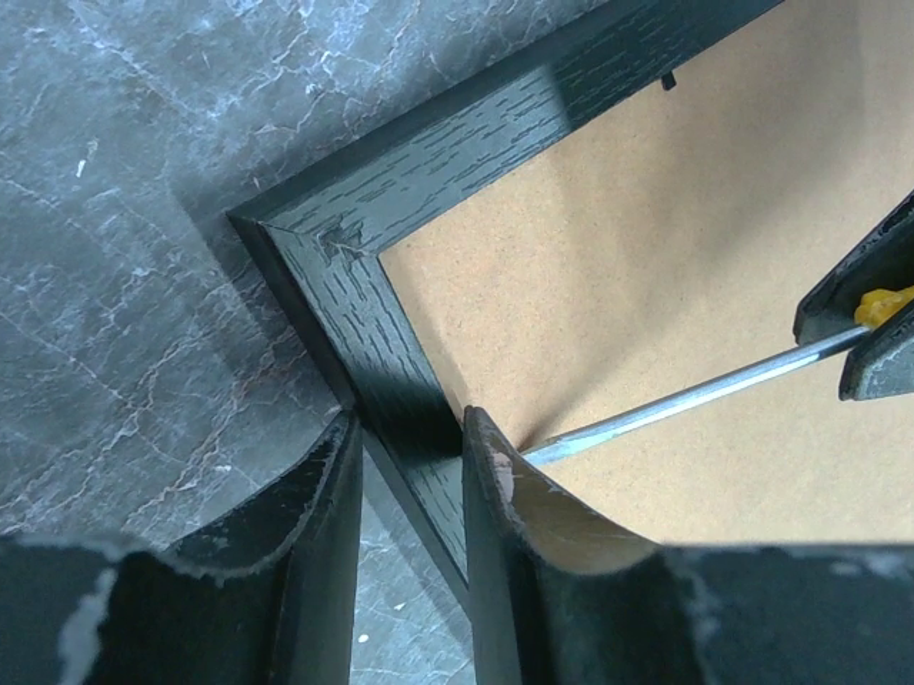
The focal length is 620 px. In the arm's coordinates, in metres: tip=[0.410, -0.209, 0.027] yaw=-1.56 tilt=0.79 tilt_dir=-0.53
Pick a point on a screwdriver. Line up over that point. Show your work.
Screwdriver: pixel (883, 300)
Going straight down, the gripper lands at: (411, 421)
Error right in the picture ≈ 0.102 m
Error up in the picture ≈ 0.028 m
Picture right, in the arm's axes = (cos(yaw), sin(yaw)) = (cos(-1.56), sin(-1.56)) = (0.011, -1.000)
Picture up, in the arm's axes = (-sin(yaw), cos(yaw)) = (1.000, 0.011)
Move = error right × picture right + error up × picture up = 0.102 × (0.011, -1.000) + 0.028 × (1.000, 0.011) = (0.029, -0.102) m
New position = tip + move = (0.410, -0.209) + (0.029, -0.102) = (0.439, -0.311) m
Length of the move = √(0.029² + (-0.102)²) = 0.106 m
Lined up already (within 0.02 m)? 0.106 ≥ 0.02, so no
